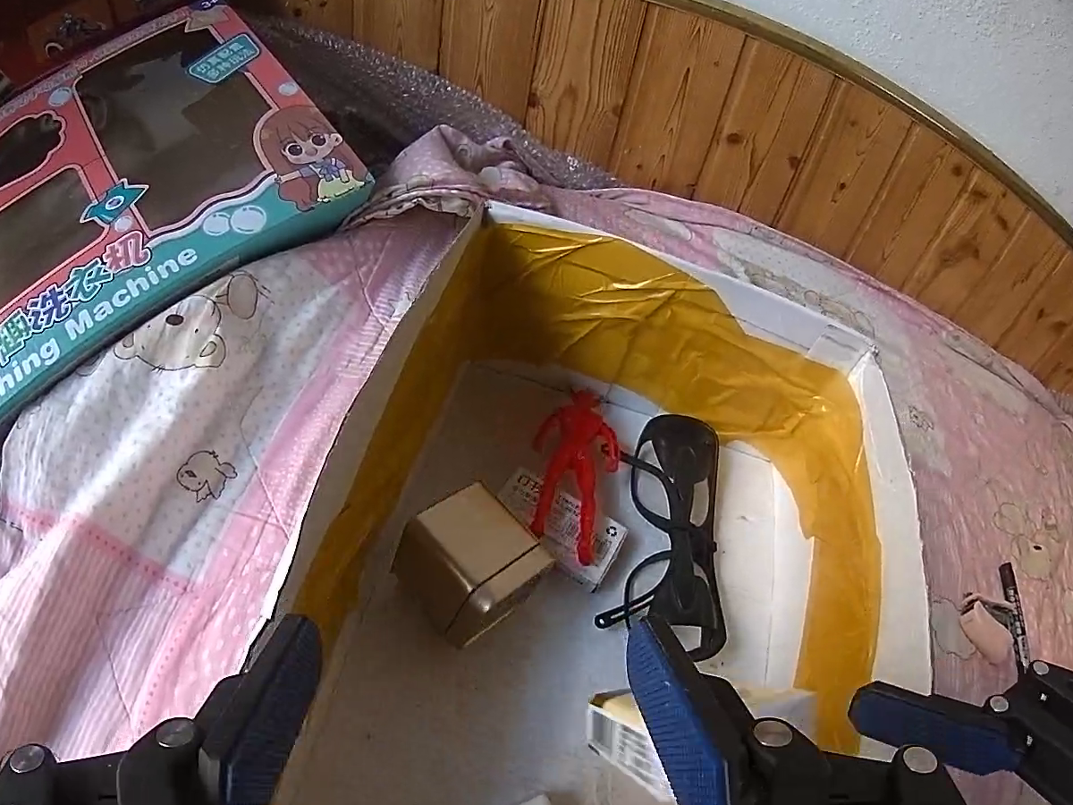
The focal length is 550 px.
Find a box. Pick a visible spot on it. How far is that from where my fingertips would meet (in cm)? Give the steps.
Where the fingertips would meet: pixel (472, 621), depth ≈ 13.1 cm
Box: pixel (466, 556), depth ≈ 22.9 cm
Forward = object depth − fingertip depth = 22.9 − 13.1 = 9.8 cm
Right of the fingertips ≈ -0.3 cm
Down from the fingertips ≈ -0.2 cm
Distance = √(forward² + right² + down²) = √(9.8² + (-0.3)² + (-0.2)²) = 9.8 cm
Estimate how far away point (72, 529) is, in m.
0.227
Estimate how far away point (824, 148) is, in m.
0.376
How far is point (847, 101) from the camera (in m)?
0.326
